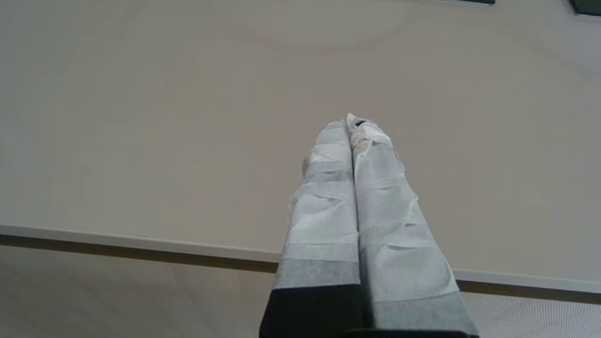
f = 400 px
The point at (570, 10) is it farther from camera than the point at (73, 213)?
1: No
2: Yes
2
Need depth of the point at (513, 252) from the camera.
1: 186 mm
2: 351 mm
1
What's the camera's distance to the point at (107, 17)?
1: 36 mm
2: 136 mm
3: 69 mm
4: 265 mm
4
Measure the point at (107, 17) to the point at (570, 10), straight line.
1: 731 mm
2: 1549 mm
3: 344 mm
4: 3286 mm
3
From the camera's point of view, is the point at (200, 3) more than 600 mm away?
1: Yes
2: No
2
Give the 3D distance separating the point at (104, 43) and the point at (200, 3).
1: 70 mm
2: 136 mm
1
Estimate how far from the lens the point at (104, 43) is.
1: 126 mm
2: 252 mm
2
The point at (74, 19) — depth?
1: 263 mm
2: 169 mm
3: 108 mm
1
